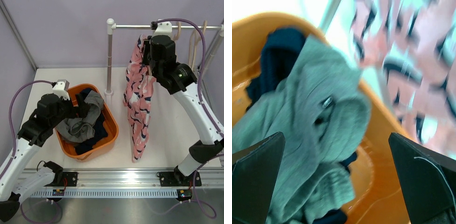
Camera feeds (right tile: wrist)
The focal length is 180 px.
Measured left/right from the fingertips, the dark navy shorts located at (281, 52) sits 9.1 centimetres left.
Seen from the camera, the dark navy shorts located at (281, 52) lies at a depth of 28.3 centimetres.
